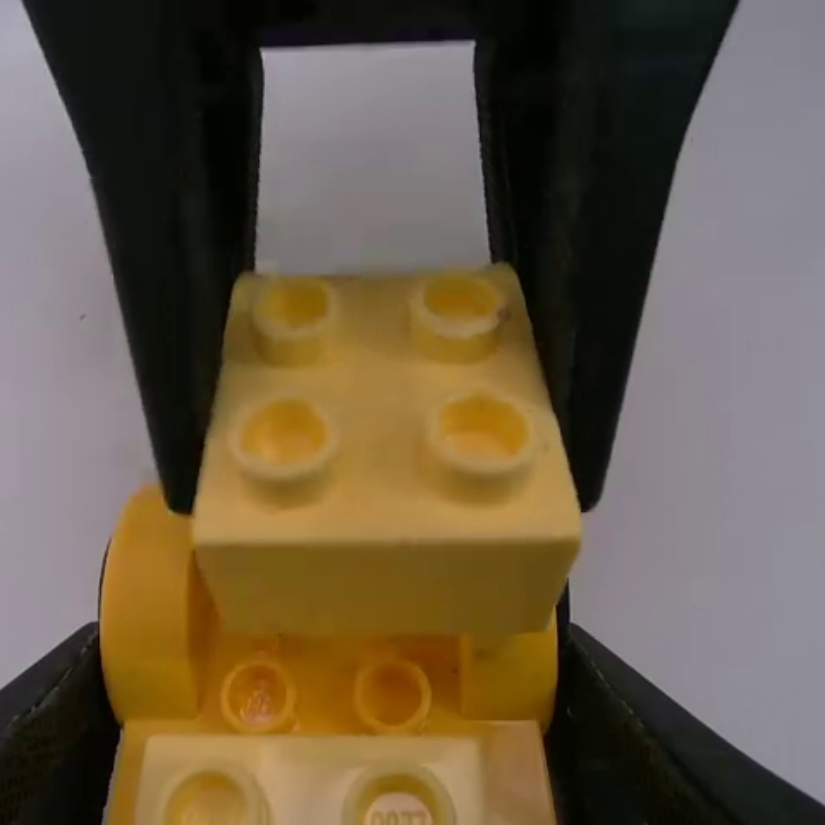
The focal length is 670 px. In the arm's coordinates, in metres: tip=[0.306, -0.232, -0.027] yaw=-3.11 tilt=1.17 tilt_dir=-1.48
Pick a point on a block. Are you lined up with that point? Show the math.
Block: pixel (387, 485)
Going straight down, the gripper lands at: (324, 662)
Gap right in the image: about 0.012 m
Gap up in the image: about -0.001 m
Image right, in the arm's axes = (cos(yaw), sin(yaw)) = (cos(-3.11), sin(-3.11)) = (-1.000, -0.032)
Image up, in the arm's axes = (-sin(yaw), cos(yaw)) = (0.032, -1.000)
Move = gap right * image right + gap up * image up = 0.012 * (-1.000, -0.032) + (-0.001) * (0.032, -1.000) = (-0.012, 0.001) m
Goal = tip + move = (0.306, -0.232) + (-0.012, 0.001) = (0.294, -0.231) m
Distance to move = sqrt((-0.012)^2 + 0.001^2) = 0.012 m
Lined up (within 0.02 m)? 0.012 < 0.02, so yes
